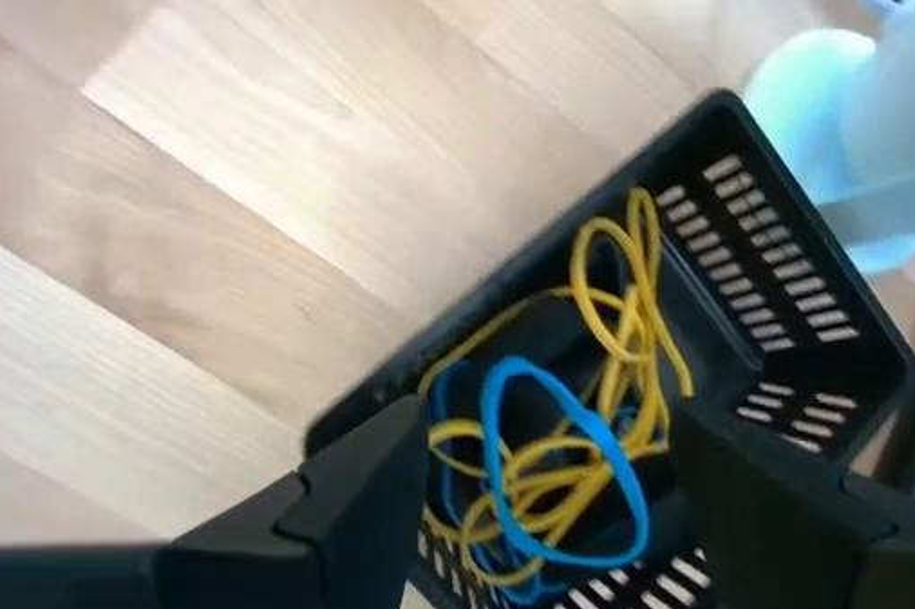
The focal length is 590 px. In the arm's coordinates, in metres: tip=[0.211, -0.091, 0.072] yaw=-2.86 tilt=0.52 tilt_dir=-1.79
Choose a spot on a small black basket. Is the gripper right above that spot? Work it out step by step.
Small black basket: pixel (791, 344)
Going straight down, the gripper lands at: (486, 407)
Gap right in the image ~ 0.118 m
Gap up in the image ~ 0.020 m
Image right, in the arm's axes = (cos(yaw), sin(yaw)) = (cos(-2.86), sin(-2.86)) = (-0.961, -0.278)
Image up, in the arm's axes = (-sin(yaw), cos(yaw)) = (0.278, -0.961)
Move = gap right * image right + gap up * image up = 0.118 * (-0.961, -0.278) + 0.020 * (0.278, -0.961) = (-0.108, -0.052) m
Target = tip + move = (0.211, -0.091) + (-0.108, -0.052) = (0.103, -0.143) m
Distance to move = sqrt((-0.108)**2 + (-0.052)**2) = 0.120 m
Lined up (within 0.02 m)? 0.120 >= 0.02, so no
